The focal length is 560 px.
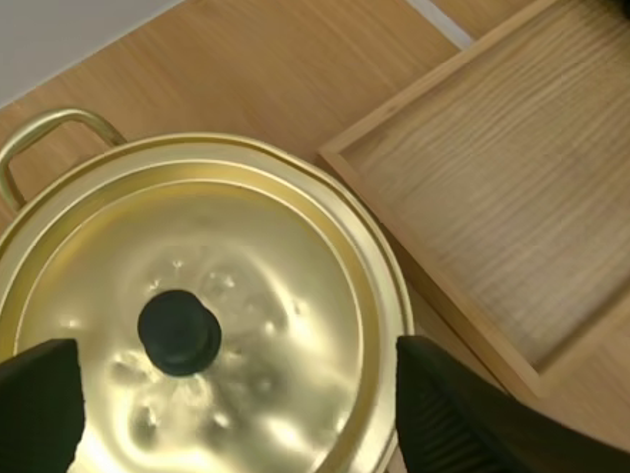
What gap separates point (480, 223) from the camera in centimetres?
29.6

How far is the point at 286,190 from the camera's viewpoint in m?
0.225

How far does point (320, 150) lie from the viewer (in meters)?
0.289

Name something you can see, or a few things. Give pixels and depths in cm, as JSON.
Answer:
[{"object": "knob", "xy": [180, 332], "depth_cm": 18.0}]

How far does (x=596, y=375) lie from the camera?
27.8 cm

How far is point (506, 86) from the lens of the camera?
321 millimetres

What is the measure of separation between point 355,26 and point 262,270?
193mm

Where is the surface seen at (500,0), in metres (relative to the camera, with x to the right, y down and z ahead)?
(0.117, -0.148, 0.347)

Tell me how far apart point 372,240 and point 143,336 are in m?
0.093

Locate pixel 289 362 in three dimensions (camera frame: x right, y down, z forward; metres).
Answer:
(-0.010, 0.046, 0.205)

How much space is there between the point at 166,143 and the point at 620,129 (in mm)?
251

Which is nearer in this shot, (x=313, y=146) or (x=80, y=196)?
(x=80, y=196)

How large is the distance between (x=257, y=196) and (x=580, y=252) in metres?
0.176

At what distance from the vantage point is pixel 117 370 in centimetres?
19.7

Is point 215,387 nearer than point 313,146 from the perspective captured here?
Yes

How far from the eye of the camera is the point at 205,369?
19.5 centimetres

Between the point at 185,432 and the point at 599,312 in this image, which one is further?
the point at 599,312

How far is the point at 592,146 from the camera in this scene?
31.2cm
